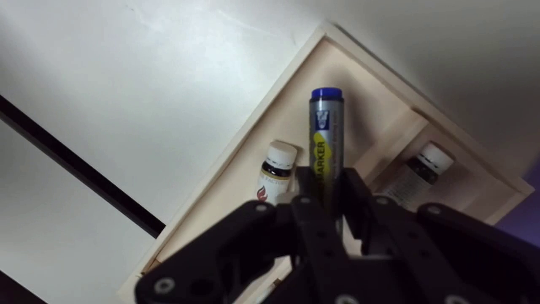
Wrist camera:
* **the surface at [24, 44] distance from viewpoint:** 248 millimetres.
* **the small white-capped bottle at [276, 169] range from camera:** 227 millimetres.
* **sensor-to-surface at [265, 213] distance:** 117 millimetres.
